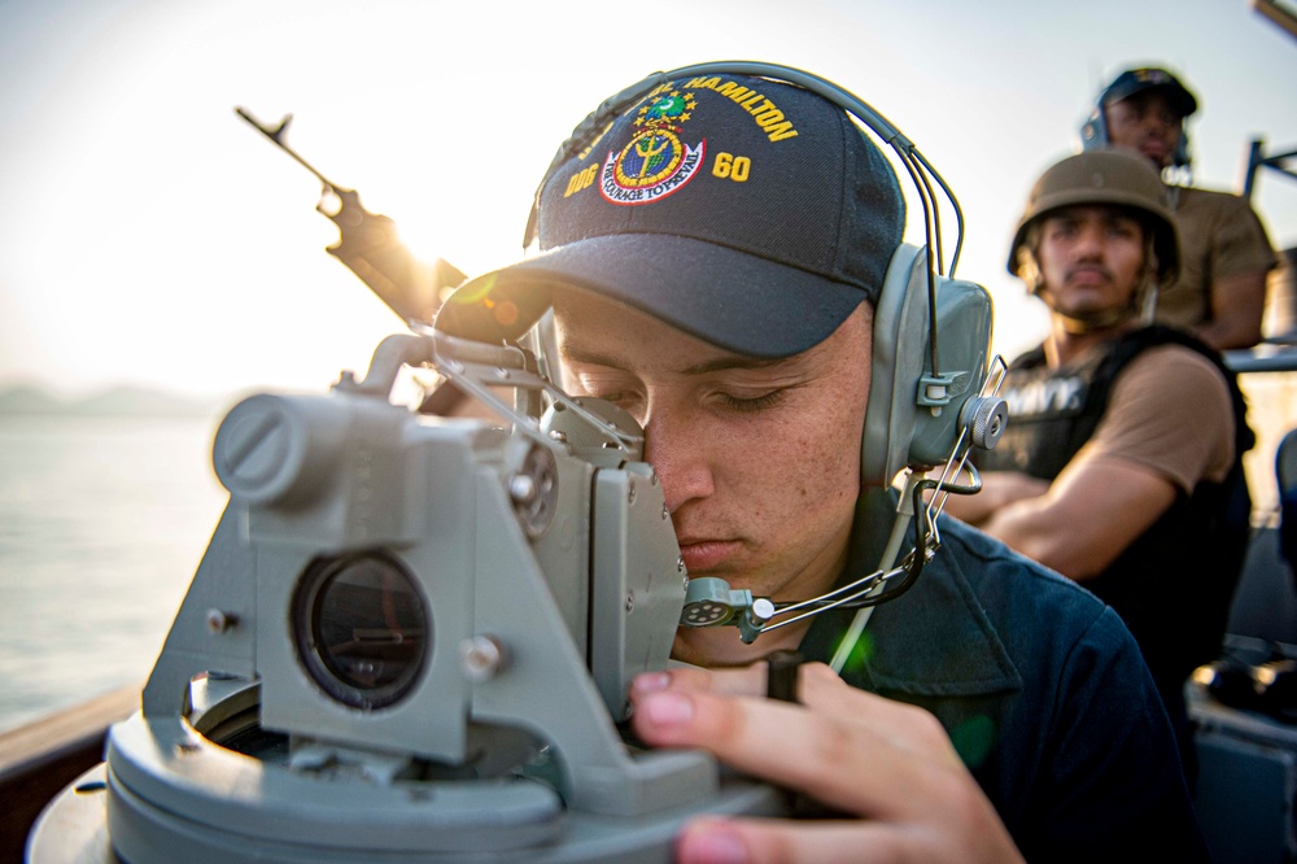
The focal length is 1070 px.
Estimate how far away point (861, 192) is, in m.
0.61
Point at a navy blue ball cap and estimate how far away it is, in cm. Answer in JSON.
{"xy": [710, 219], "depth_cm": 57.2}
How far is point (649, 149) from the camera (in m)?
0.60
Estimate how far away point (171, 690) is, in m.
0.46
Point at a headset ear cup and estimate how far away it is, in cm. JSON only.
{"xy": [894, 366], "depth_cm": 60.5}
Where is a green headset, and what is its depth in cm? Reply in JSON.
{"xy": [904, 306], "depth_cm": 60.5}
